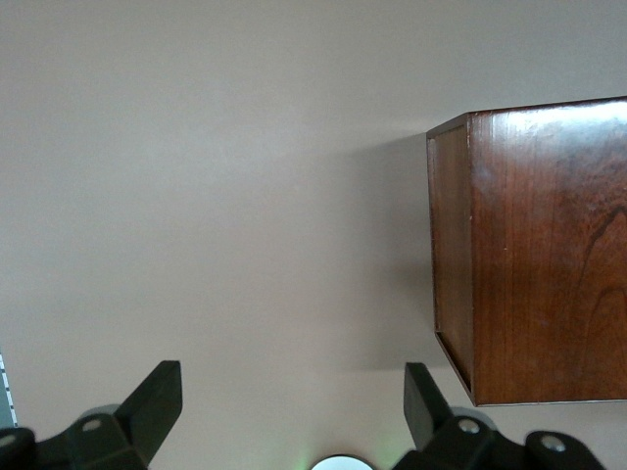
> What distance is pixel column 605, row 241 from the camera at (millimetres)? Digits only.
410
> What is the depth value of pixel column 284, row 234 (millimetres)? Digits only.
648
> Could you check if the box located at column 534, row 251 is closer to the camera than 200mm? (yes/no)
no
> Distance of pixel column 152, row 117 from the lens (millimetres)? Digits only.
631
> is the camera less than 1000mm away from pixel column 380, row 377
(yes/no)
yes
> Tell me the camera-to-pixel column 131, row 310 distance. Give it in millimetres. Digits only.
692
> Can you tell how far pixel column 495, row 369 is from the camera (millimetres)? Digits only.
443
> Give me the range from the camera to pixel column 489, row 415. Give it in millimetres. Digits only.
673
